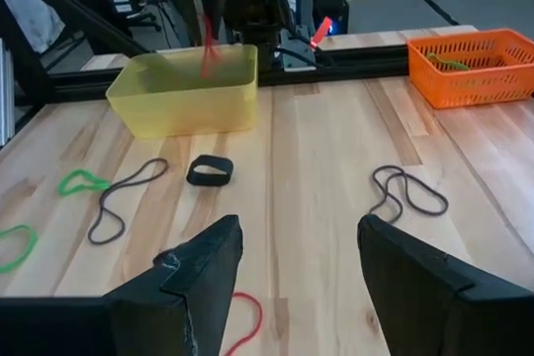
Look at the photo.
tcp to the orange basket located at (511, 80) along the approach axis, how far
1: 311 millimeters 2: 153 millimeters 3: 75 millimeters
1

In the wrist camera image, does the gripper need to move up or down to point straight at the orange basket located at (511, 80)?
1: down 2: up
2

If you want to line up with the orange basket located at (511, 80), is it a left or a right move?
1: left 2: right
2

